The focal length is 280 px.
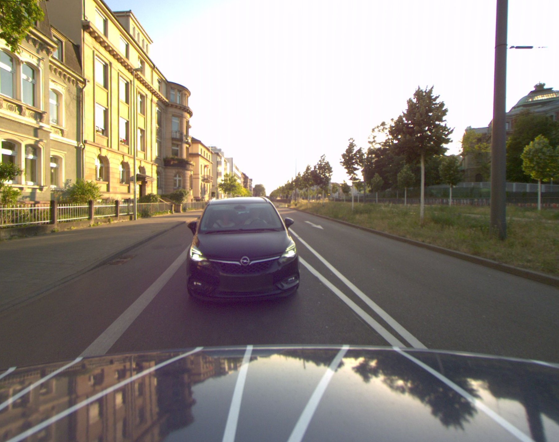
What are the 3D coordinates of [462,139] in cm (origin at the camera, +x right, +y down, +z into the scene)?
(3796, -1735, 6305)

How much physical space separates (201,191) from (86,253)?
47.3 m

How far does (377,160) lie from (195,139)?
4932cm

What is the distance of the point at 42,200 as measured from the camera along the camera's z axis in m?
13.2

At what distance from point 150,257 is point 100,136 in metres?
16.8

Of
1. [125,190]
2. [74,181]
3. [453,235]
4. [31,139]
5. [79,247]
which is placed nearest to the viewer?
[79,247]

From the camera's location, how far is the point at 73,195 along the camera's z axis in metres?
16.3

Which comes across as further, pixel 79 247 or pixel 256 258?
pixel 79 247

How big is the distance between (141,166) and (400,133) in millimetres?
24024

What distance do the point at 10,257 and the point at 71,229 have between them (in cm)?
521

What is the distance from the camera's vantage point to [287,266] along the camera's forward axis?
424 centimetres

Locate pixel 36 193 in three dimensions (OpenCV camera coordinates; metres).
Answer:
(-11.99, -1.34, 12.73)

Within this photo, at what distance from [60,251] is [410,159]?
46.8ft

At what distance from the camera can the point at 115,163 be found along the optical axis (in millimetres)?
22113

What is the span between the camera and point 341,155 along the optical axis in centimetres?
2250

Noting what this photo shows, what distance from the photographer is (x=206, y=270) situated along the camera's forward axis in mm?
3813

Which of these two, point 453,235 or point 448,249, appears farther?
point 453,235

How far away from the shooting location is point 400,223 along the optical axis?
14105 mm

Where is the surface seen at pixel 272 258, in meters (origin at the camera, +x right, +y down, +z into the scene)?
(-0.13, 0.54, 4.22)

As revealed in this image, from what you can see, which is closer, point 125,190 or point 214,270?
point 214,270

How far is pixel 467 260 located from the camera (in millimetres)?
7252

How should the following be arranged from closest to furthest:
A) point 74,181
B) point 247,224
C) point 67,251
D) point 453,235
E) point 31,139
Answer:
point 247,224, point 67,251, point 453,235, point 31,139, point 74,181

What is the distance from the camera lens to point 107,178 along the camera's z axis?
21316mm
